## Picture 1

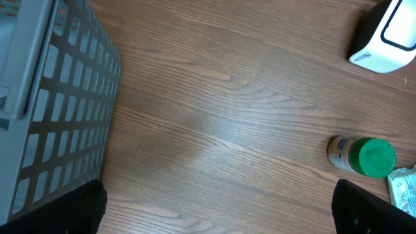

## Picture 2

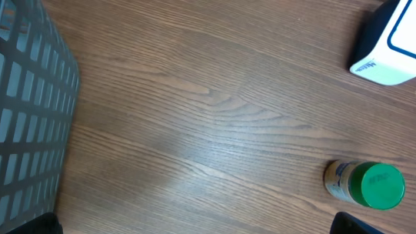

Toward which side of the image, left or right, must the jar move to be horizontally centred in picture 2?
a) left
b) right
a) left
